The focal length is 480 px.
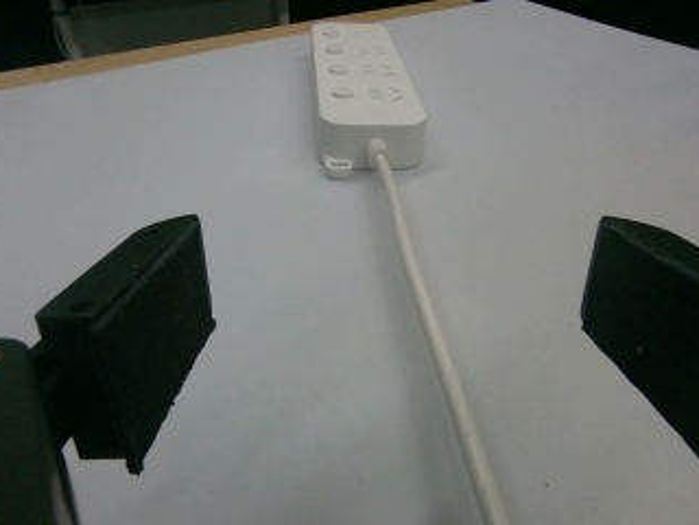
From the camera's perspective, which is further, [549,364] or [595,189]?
[595,189]

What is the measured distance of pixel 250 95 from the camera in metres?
0.39

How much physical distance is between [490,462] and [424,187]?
175mm

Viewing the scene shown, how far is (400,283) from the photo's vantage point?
0.23 metres

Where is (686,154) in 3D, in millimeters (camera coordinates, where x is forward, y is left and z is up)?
(333, -244, 78)

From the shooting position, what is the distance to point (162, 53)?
0.50 meters

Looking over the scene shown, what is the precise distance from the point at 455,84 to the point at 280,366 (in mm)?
324

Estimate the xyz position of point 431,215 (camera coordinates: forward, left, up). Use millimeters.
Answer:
(272, -47, 27)

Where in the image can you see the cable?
[435, 337]

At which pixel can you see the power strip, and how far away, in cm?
(368,90), 32.3 cm

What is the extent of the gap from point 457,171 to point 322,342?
162 millimetres

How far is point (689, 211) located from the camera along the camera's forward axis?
0.921 ft

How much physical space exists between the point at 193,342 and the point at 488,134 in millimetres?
309

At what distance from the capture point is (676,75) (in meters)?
0.45

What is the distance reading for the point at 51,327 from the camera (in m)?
0.07

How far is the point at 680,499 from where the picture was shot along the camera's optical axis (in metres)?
0.15

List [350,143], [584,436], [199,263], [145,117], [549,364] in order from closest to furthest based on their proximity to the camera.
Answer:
[199,263] → [584,436] → [549,364] → [350,143] → [145,117]

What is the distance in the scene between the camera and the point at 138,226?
261 millimetres

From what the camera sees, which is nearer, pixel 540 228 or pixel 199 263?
pixel 199 263
